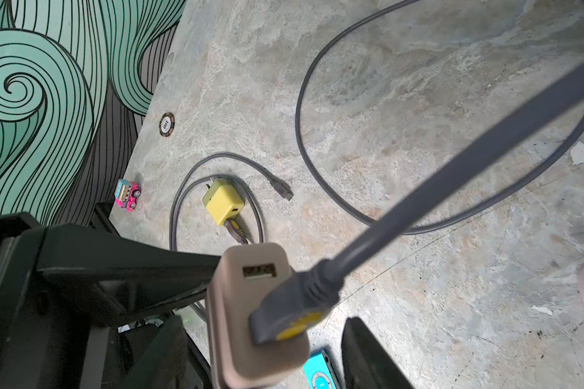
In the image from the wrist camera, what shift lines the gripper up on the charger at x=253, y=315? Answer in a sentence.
The horizontal and vertical correction to target the charger at x=253, y=315 is 0.2 centimetres left and 0.4 centimetres up.

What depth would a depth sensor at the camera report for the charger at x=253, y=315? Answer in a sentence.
The charger at x=253, y=315 appears at a camera distance of 9.7 centimetres.

